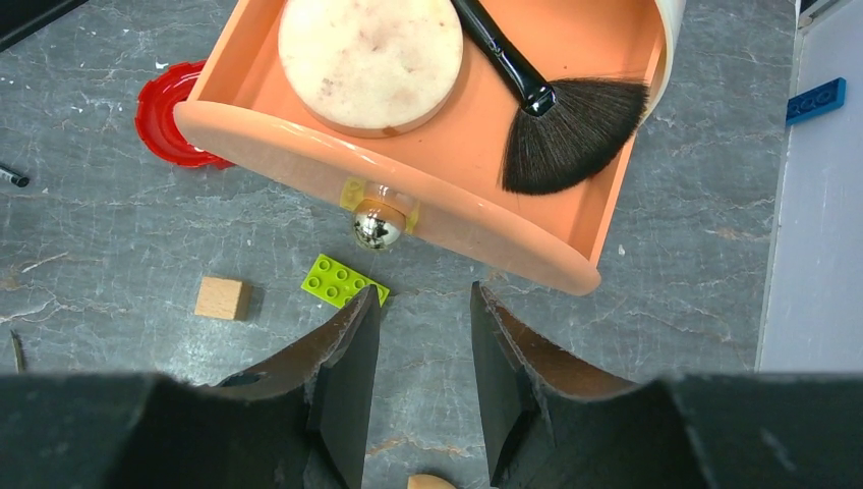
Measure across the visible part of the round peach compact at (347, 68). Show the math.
Physical size ≈ 8.3 cm
Opposite edges: (283, 68), (459, 68)
Apparent size = 459 − 283 = 176 px
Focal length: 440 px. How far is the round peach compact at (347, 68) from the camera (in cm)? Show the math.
Depth = focal length × physical size ÷ apparent size = 440 × 8.3 ÷ 176 = 20.8 cm
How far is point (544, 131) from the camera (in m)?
0.216
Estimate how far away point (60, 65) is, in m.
0.380
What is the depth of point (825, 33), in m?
0.510
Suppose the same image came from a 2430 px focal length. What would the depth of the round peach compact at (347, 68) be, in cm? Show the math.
Depth = focal length × physical size ÷ apparent size = 2430 × 8.3 ÷ 176 = 114.6 cm
